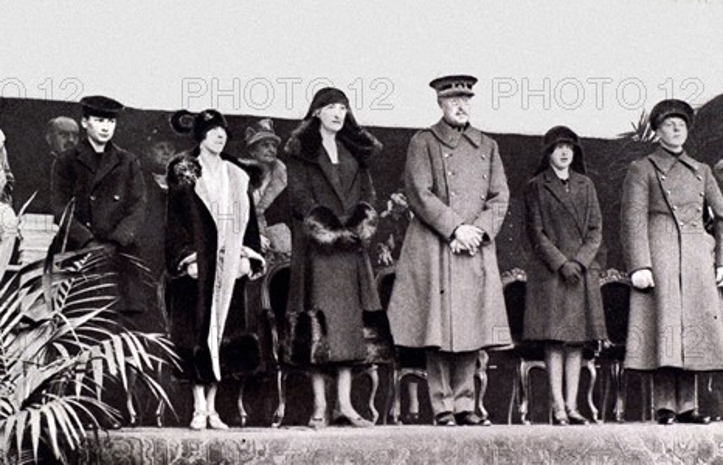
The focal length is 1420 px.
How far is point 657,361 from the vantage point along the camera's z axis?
804cm

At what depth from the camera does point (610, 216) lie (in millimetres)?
8204

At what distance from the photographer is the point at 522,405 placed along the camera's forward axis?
7.91 metres

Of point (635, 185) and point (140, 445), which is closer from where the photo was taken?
point (140, 445)

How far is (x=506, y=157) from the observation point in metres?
8.09

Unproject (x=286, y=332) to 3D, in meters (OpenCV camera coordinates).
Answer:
(-0.40, 0.54, 7.59)

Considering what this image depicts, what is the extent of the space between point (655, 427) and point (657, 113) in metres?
1.81

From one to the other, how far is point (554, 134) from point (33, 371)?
326 centimetres

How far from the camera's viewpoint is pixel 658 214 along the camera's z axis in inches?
324

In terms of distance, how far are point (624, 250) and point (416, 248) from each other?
4.11ft

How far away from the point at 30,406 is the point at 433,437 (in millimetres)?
2087

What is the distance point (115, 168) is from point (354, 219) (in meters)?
1.31

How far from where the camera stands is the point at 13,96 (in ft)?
24.1

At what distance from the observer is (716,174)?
27.4 ft

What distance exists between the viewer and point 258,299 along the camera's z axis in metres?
7.61

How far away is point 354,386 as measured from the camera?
25.3 feet

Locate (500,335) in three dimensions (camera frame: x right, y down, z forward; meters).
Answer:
(0.77, 0.57, 7.82)

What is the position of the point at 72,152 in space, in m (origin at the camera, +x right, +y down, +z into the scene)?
(-1.52, -0.42, 7.43)

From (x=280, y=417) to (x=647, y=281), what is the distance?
2252mm
